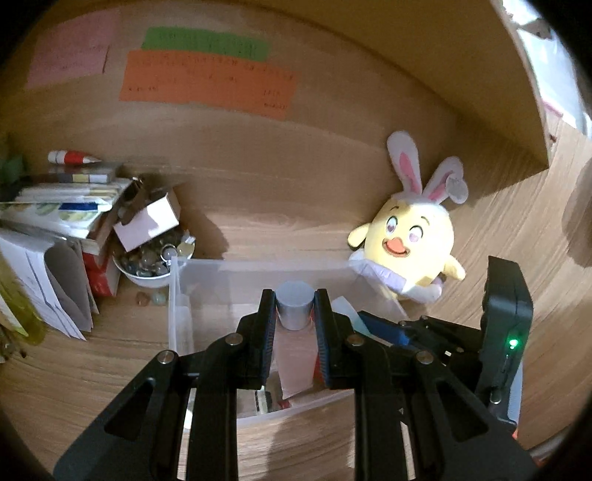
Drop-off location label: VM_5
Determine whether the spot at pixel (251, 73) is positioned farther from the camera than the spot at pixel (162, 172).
Nope.
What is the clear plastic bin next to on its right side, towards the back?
It is next to a yellow plush toy wearing bunny ears.
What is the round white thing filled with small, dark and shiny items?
It is a white bowl.
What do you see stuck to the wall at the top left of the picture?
Pink, green and orange pieces of paper are stuck to the wall there.
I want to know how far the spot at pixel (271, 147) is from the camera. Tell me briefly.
The depth is 27.6 cm.
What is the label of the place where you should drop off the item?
The drop-off location label is VM_5.
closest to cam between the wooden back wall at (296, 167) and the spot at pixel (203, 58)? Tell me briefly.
Looks like the spot at pixel (203, 58).
